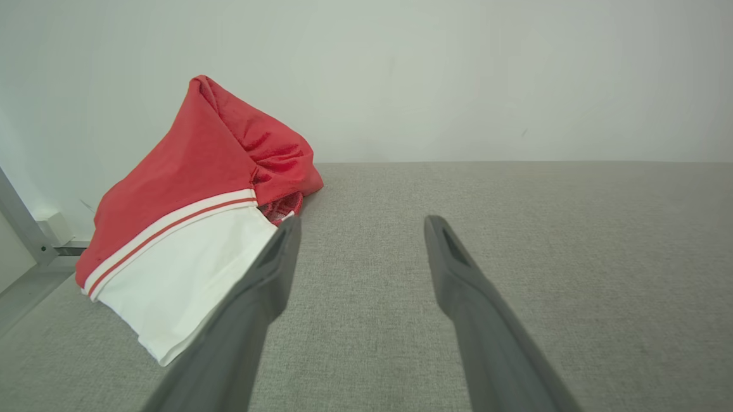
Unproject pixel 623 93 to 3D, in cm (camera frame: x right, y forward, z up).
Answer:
(50.0, 59.4, 21.9)

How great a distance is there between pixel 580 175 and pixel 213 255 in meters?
0.467

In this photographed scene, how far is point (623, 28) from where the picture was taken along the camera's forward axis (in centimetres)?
54.6

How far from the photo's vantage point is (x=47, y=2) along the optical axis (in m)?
0.567

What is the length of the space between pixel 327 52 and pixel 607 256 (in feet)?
1.805

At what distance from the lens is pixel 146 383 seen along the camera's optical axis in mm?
196

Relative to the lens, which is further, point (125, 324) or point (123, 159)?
point (123, 159)

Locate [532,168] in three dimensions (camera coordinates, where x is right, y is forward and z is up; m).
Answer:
(0.242, 0.452, 0.055)

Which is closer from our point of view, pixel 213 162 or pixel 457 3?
pixel 213 162

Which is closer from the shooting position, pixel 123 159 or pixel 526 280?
pixel 526 280

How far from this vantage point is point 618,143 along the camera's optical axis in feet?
2.090

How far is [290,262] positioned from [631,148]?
809 millimetres

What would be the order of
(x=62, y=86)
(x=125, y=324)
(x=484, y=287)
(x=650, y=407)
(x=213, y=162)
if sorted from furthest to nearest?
(x=62, y=86)
(x=213, y=162)
(x=125, y=324)
(x=650, y=407)
(x=484, y=287)

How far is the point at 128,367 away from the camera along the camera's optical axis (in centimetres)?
20.6

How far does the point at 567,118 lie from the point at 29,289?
51.71 inches

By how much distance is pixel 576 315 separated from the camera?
0.225m

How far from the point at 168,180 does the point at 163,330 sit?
136mm

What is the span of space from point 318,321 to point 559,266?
21.0cm

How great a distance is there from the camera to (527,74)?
59.0cm

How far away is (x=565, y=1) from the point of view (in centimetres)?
53.5

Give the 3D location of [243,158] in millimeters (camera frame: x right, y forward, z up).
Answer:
(-127, 313, 49)

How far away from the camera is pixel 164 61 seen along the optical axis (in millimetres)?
609

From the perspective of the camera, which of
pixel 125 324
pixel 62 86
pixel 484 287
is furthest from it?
pixel 62 86
